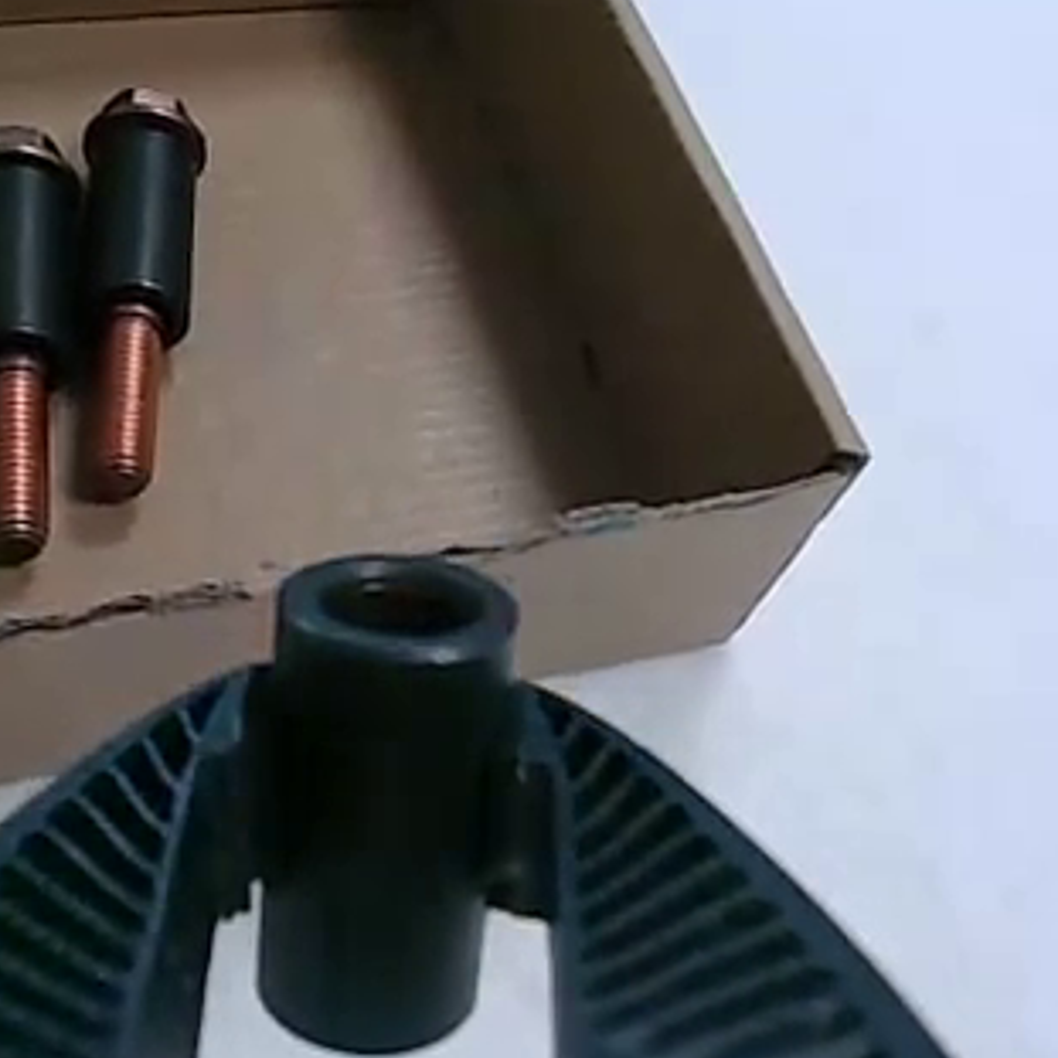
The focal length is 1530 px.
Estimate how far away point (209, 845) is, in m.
0.12
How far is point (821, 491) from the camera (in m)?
0.20
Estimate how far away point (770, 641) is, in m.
0.24
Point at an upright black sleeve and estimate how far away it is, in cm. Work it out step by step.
Position in the image: (386, 831)
Opposite edges: (392, 559), (392, 1052)
Span in pixels = 1052 − 559 = 493 px
Actual span ≈ 4.2 cm
Depth = focal length × actual span ÷ span in pixels = 1530 × 4.2 ÷ 493 = 13.0 cm
